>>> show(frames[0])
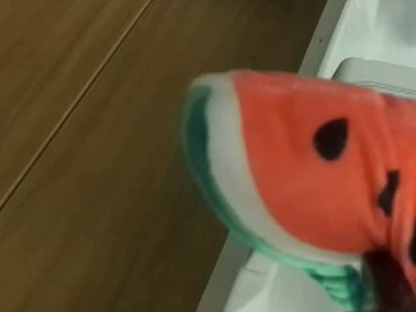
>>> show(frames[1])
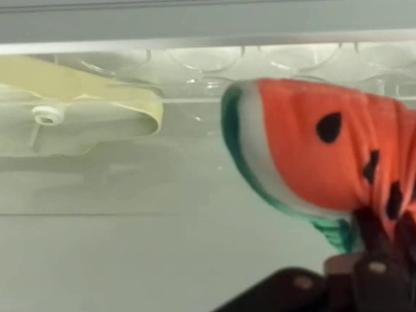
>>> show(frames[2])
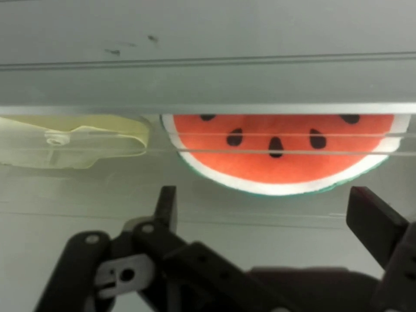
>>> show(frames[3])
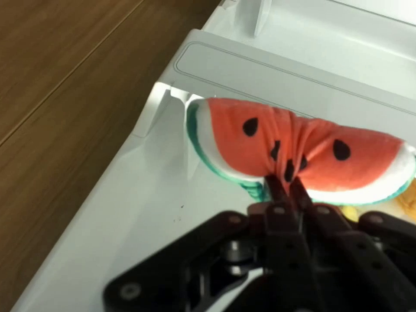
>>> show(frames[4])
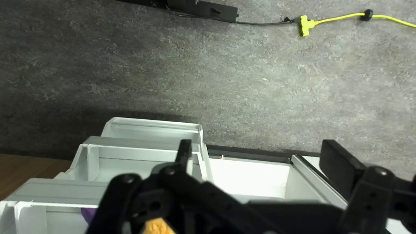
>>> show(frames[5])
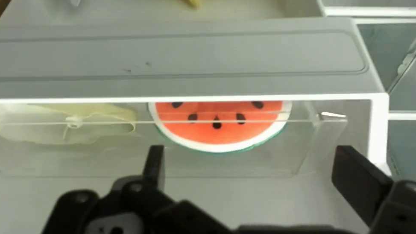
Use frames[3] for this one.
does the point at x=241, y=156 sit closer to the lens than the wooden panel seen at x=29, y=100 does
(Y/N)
Y

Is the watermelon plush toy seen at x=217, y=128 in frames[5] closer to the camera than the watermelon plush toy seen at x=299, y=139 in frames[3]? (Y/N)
N

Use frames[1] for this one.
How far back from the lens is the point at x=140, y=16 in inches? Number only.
8.4

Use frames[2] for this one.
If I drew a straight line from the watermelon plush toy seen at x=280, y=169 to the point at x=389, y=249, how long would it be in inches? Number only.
2.5

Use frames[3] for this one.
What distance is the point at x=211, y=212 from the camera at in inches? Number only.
15.7

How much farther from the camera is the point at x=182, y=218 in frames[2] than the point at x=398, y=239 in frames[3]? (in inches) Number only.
5.6

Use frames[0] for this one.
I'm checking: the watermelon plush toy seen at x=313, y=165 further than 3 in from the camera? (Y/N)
Y

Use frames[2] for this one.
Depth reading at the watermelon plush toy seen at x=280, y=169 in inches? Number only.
6.9

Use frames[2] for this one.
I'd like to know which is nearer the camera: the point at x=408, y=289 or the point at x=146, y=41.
point at x=408, y=289

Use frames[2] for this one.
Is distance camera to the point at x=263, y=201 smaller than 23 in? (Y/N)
Y

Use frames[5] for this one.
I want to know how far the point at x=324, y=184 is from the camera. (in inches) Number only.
13.5

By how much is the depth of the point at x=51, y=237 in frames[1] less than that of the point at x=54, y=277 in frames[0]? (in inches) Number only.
12.9

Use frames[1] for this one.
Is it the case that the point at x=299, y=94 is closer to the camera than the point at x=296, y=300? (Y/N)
N

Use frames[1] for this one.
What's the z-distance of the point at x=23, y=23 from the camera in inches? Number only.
8.7

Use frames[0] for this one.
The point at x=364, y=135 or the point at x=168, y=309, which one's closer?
point at x=364, y=135

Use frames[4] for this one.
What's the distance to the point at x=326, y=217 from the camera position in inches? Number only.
3.5

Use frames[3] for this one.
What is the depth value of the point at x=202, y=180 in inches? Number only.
16.5

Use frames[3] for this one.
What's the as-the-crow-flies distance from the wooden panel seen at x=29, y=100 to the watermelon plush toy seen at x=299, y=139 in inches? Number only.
25.2

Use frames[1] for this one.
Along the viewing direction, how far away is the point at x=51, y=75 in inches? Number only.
11.7

